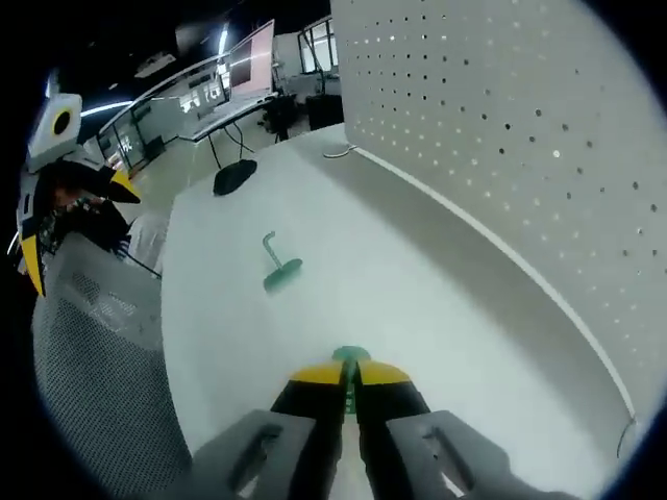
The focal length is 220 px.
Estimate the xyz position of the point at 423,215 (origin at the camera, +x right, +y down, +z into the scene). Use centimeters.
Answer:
(9.1, -4.9, 25.1)

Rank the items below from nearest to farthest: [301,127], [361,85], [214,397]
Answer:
[214,397] → [361,85] → [301,127]

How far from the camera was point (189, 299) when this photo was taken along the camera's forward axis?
206 millimetres

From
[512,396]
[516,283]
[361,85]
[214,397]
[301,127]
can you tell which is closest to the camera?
[512,396]

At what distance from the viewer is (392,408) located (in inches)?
2.36

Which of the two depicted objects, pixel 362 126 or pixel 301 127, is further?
pixel 301 127

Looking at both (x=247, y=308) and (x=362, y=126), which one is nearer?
(x=247, y=308)

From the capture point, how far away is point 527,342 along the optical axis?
138 millimetres

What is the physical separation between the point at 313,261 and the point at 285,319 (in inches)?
2.61

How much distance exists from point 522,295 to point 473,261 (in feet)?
0.216

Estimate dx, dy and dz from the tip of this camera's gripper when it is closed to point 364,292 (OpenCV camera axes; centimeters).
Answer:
(0.4, -2.3, 6.7)

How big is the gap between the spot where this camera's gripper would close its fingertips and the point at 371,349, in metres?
0.039

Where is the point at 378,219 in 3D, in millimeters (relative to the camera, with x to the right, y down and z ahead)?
(37, -43, 253)

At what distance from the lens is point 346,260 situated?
21.9 cm

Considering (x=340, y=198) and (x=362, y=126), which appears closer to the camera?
(x=340, y=198)

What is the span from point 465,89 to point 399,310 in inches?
8.62

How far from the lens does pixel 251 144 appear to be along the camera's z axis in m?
2.769

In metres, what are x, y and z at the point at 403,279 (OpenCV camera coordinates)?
(0.052, 0.022, 0.198)

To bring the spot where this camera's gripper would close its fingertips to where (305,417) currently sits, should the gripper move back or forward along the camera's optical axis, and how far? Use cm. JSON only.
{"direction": "back", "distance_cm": 7.2}

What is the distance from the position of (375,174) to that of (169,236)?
0.367 metres

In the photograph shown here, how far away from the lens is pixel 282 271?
0.687ft

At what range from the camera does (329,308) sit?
7.40 inches

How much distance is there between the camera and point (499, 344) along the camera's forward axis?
14.4cm

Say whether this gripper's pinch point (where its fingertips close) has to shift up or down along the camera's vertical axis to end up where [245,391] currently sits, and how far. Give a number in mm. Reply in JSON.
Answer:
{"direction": "down", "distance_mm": 56}

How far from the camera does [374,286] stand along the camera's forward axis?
0.197 metres

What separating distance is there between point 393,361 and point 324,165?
32.1 centimetres

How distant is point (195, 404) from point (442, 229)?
12.36 inches
